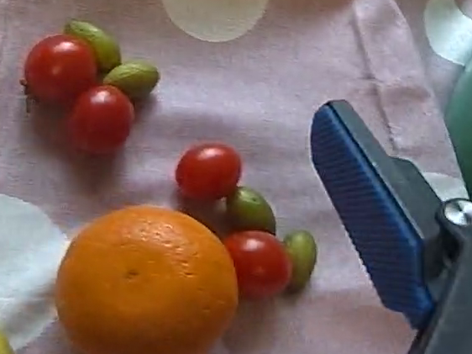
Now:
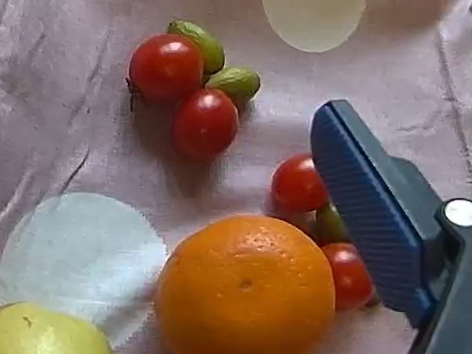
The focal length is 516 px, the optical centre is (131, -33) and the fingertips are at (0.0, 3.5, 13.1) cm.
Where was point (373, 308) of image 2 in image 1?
[296, 295]
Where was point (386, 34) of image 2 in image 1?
[296, 17]
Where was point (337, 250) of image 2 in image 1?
[246, 238]
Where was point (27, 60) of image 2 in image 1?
out of view
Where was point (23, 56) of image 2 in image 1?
out of view
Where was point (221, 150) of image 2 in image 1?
[118, 144]
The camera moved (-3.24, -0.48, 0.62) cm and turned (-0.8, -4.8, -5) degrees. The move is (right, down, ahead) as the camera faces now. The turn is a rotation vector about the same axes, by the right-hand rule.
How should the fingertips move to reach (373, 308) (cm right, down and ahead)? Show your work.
Match in image 1: (296, 295)
Lens distortion: too large to triangulate
Depth by eye ~ 17.4 cm
Right of the camera ~ 10.8 cm
Down from the camera ~ 15.2 cm
From the fingertips = (right, down, depth) - fingertips = (10.8, 15.2, 17.4) - (0.0, 3.5, 13.1) = (10.8, 11.7, 4.3) cm
Between the fingers? no
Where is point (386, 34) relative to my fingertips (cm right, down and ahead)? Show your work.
Match in image 1: (296, 17)
Lens distortion: too large to triangulate
Depth by eye ~ 27.4 cm
Right of the camera ~ 14.9 cm
Down from the camera ~ 3.9 cm
From the fingertips = (right, down, depth) - fingertips = (14.9, 3.9, 27.4) - (0.0, 3.5, 13.1) = (14.9, 0.4, 14.3) cm
Between the fingers? no
